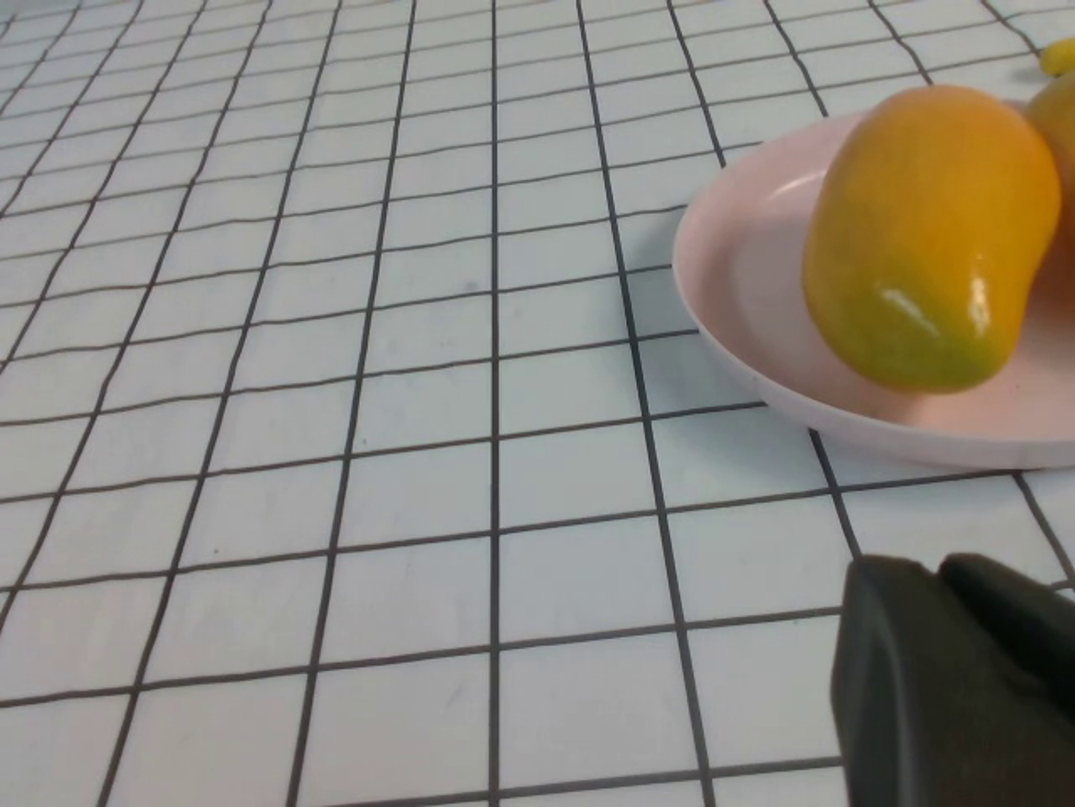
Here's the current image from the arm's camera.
> Checking: how far is the pink plate at x=756, y=321 from the fruit at x=933, y=236? Use a full sentence.
The distance from the pink plate at x=756, y=321 to the fruit at x=933, y=236 is 0.077 m.
> Would the fruit at x=933, y=236 go between two walls 0.02 m apart?
no
> between the fruit at x=933, y=236 and the pink plate at x=756, y=321 which is further from camera
Use a full sentence.
As for the fruit at x=933, y=236 and the pink plate at x=756, y=321, the farther away is the pink plate.
